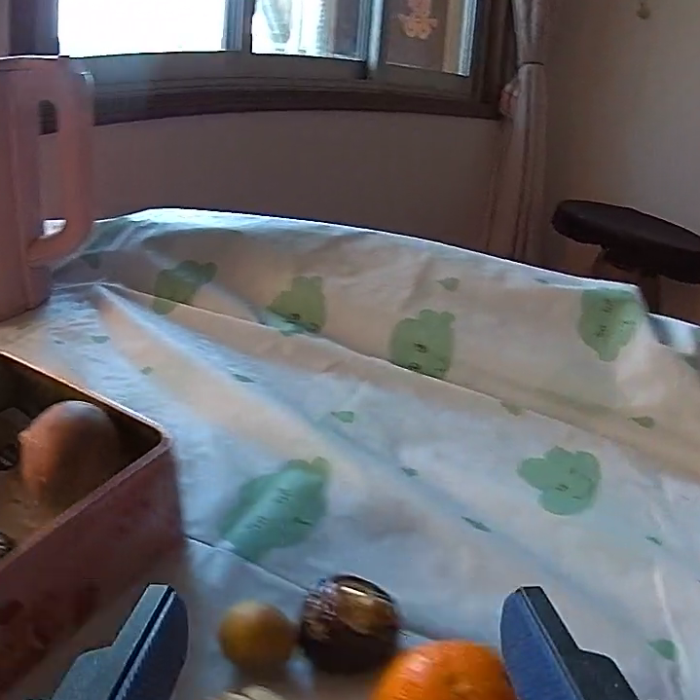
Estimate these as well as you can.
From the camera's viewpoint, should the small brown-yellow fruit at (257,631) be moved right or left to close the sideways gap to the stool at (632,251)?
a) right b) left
a
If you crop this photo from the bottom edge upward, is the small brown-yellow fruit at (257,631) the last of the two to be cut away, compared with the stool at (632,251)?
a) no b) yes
a
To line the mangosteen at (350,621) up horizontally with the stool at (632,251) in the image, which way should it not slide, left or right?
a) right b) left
b
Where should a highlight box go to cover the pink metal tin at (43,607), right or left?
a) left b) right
a
